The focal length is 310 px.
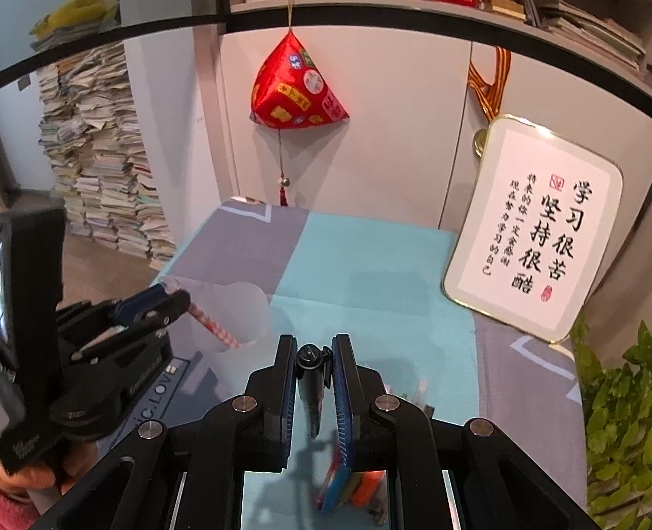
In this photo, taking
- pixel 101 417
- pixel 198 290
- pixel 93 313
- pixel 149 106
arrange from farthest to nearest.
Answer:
1. pixel 149 106
2. pixel 198 290
3. pixel 93 313
4. pixel 101 417

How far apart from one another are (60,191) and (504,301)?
1795 mm

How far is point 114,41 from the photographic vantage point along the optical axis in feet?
0.948

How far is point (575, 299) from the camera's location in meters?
0.287

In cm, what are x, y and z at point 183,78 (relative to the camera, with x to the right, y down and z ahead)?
(-30.3, -40.5, 52.9)

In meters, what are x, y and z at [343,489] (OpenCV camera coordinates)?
(0.017, 0.187, 0.210)

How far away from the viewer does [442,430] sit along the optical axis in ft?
0.234

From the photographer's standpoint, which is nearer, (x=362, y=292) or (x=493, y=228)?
(x=493, y=228)

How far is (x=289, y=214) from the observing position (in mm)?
506

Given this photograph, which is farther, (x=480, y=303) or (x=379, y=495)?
(x=480, y=303)

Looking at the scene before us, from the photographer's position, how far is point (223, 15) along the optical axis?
1.561 feet

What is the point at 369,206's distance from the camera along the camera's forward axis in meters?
0.714

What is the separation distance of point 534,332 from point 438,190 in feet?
1.304

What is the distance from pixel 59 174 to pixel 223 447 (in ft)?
5.405

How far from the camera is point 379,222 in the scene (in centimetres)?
49.1

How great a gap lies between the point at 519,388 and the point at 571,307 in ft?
0.405

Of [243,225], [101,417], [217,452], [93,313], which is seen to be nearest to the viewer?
[217,452]

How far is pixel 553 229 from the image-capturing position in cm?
28.9

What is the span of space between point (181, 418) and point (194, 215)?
66.2cm

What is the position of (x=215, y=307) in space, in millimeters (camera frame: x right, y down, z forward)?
(-96, 37, 255)

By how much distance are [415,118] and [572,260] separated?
0.401 m

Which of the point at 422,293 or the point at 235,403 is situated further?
the point at 422,293

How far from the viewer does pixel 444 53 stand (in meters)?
0.438
